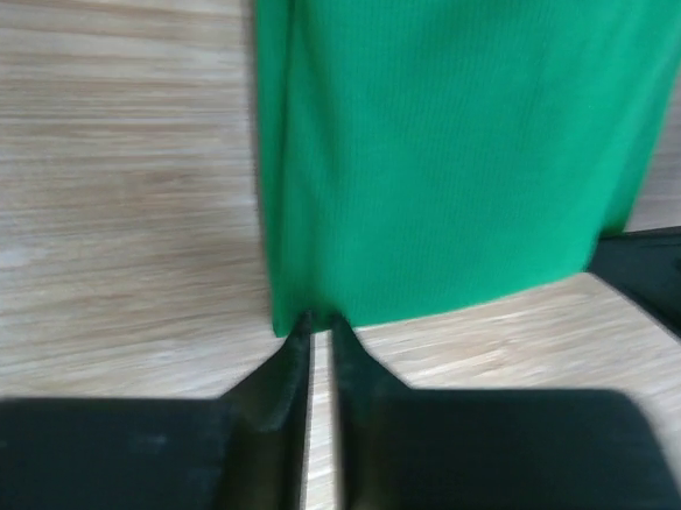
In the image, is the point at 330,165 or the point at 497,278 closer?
the point at 330,165

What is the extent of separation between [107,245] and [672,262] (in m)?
0.199

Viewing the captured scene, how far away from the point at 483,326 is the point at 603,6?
0.417ft

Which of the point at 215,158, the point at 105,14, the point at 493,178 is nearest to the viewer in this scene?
the point at 105,14

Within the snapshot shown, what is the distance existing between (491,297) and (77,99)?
156mm

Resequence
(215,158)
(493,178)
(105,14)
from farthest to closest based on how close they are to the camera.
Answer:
(493,178)
(215,158)
(105,14)

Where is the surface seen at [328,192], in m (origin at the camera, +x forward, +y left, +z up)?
(0.141, 0.004, 0.019)

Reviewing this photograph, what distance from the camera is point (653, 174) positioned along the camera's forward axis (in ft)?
0.701

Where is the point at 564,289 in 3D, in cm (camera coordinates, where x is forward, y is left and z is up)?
(21.8, -10.7, -1.6)

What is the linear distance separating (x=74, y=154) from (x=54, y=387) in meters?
0.069

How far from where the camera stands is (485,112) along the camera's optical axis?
0.498 ft

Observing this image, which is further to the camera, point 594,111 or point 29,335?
point 594,111

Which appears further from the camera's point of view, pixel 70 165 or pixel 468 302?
pixel 468 302

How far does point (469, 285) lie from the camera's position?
0.585ft

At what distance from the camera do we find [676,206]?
0.232m

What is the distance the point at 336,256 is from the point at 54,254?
80mm

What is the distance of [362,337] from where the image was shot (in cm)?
17.5

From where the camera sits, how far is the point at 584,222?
188mm

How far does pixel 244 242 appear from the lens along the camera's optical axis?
0.140 m

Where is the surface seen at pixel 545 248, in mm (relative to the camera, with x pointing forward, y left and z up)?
(186, -83, 3)

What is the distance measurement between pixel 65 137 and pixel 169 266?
0.140 feet

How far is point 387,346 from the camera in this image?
0.597ft

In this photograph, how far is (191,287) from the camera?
5.43 inches
